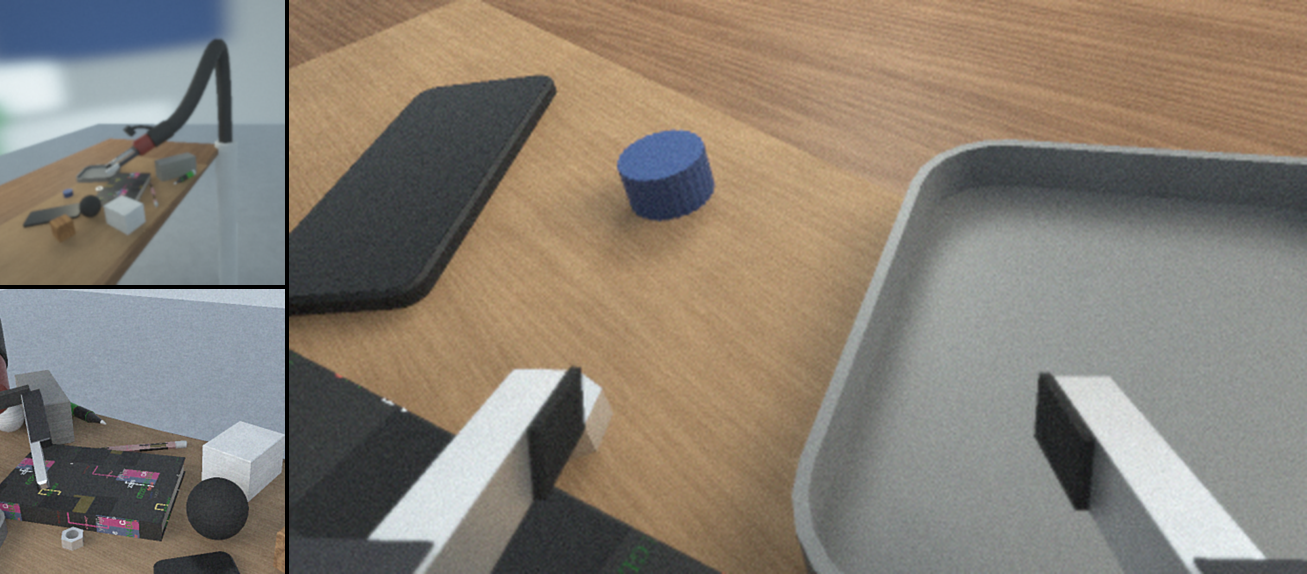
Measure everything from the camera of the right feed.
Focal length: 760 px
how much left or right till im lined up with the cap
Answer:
Should be 4.6cm to the left.
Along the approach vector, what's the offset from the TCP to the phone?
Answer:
14.1cm from the fingertips.
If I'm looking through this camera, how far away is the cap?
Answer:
Depth: 24.8cm.
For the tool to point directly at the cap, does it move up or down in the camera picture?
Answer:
I'd say up.
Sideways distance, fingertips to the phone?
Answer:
It comes to 14.8cm to the left.
